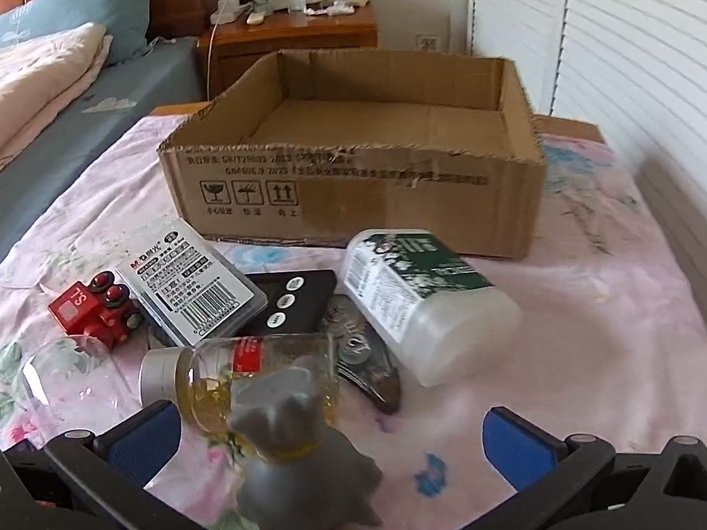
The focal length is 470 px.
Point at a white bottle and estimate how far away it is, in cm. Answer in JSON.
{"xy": [426, 295], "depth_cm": 21.3}
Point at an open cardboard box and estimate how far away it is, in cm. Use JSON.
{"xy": [369, 163], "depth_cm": 27.1}
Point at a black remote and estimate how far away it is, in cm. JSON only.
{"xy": [293, 302], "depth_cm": 26.1}
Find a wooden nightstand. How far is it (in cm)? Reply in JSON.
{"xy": [299, 30], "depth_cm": 105.4}
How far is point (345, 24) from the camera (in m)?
1.045
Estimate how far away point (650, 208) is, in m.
0.491
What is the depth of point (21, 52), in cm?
93.2
